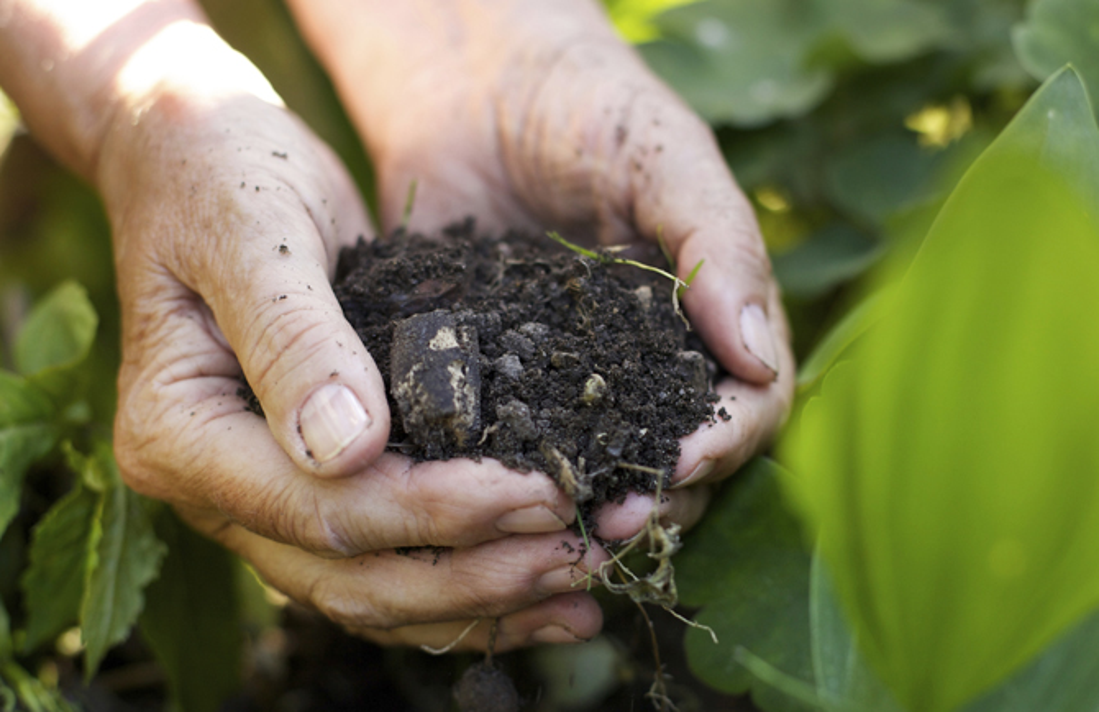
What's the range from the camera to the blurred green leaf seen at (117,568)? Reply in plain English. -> From where the picture was taken, the blurred green leaf seen at (117,568) is about 0.227 meters away.
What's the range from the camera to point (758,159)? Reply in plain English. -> From where the picture was taken, point (758,159) is about 0.310 meters away.
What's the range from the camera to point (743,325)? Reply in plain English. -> From where the picture was taken, point (743,325) is about 0.215 meters away.
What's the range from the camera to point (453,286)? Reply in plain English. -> From where the picture was taken, point (453,286) is about 0.208 meters away.
